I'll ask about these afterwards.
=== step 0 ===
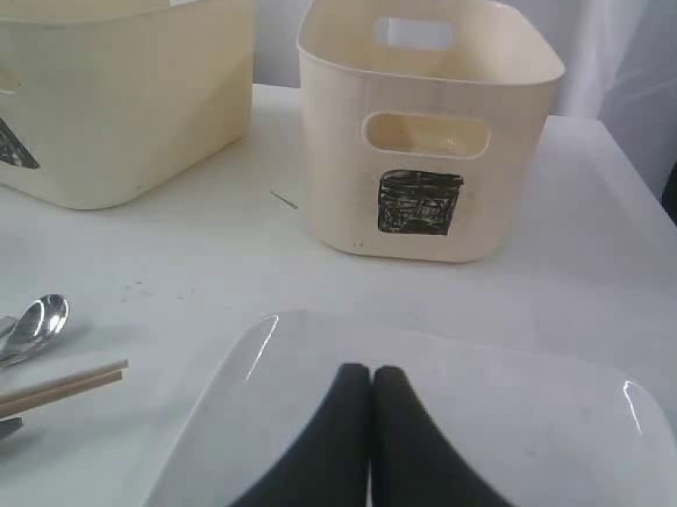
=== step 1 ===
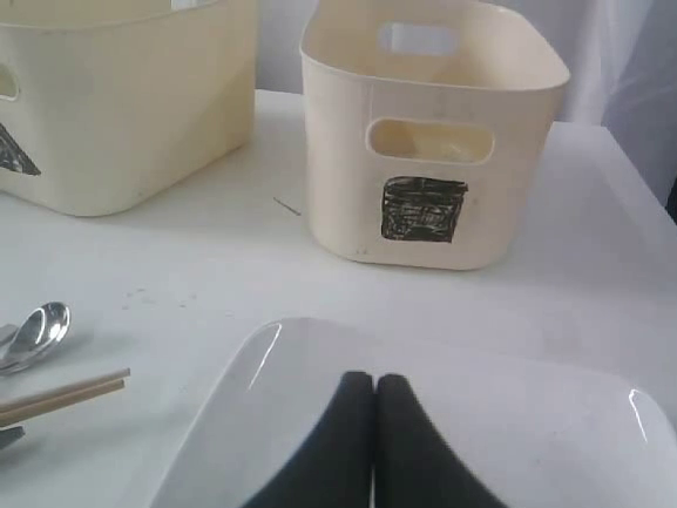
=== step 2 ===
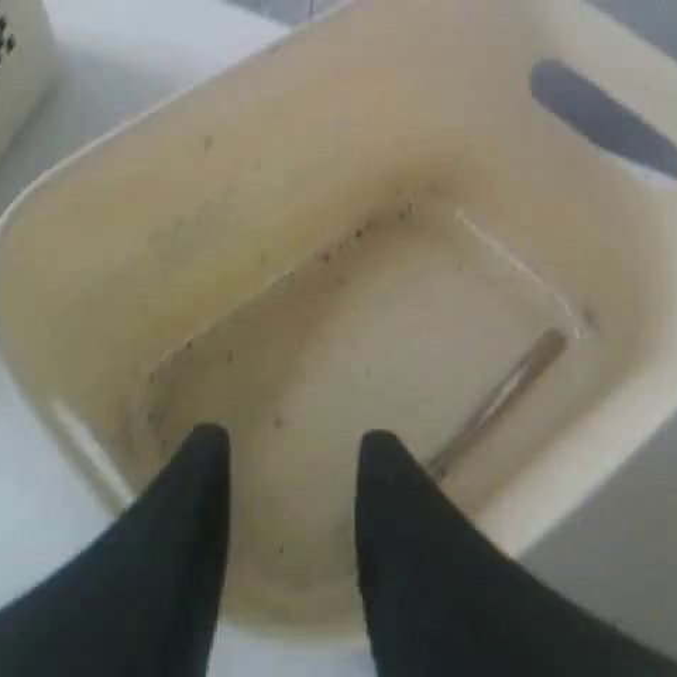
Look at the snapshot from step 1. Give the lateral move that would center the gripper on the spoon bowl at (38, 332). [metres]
left 0.205
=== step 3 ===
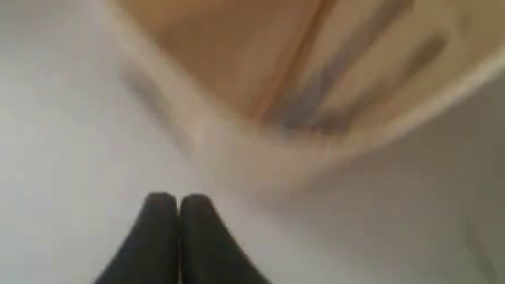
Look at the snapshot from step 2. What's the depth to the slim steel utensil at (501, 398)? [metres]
0.343
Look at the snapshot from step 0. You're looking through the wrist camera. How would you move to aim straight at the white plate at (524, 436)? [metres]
right 0.088, down 0.136
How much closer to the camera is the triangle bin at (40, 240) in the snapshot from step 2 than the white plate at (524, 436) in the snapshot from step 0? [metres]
0.083
